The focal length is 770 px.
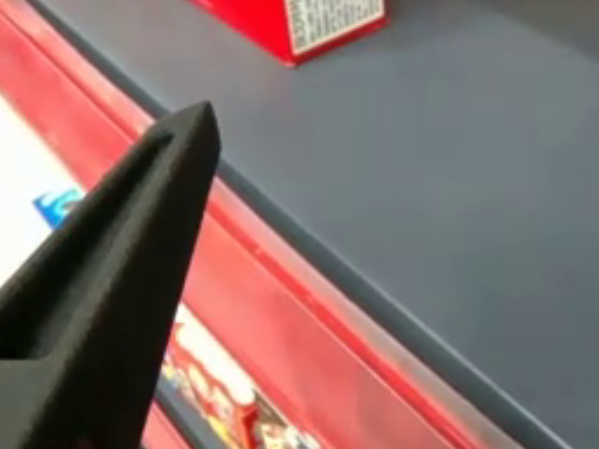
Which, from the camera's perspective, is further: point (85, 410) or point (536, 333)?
point (536, 333)

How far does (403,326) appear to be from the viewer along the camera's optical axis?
184 millimetres

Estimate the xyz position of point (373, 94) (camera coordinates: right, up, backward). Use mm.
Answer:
(24, 41, -243)

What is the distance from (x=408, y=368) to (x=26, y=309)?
0.102 metres

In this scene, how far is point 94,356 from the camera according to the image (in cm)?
8.7

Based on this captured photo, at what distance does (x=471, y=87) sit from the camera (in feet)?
0.781

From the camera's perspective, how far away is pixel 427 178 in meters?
0.215

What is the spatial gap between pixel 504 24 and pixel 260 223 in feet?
0.378

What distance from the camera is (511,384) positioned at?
17.0 cm

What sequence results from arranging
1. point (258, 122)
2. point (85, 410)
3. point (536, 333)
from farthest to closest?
point (258, 122), point (536, 333), point (85, 410)

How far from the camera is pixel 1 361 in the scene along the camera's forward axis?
3.29 inches

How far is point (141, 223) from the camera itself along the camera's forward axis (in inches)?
3.95

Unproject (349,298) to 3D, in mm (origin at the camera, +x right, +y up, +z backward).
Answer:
(14, -19, -204)

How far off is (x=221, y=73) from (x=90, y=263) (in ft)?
0.569

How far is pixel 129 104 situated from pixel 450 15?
4.47 inches

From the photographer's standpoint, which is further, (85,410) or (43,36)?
(43,36)

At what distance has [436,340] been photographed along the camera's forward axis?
17.8cm

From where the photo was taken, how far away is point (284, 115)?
0.243 metres

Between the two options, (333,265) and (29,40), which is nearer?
(333,265)

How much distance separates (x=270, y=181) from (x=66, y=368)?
0.147m

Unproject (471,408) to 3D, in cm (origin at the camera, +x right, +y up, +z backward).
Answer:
(3.7, -4.0, -16.5)

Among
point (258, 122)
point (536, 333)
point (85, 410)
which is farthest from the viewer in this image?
point (258, 122)

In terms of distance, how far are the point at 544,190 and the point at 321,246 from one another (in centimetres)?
6.3
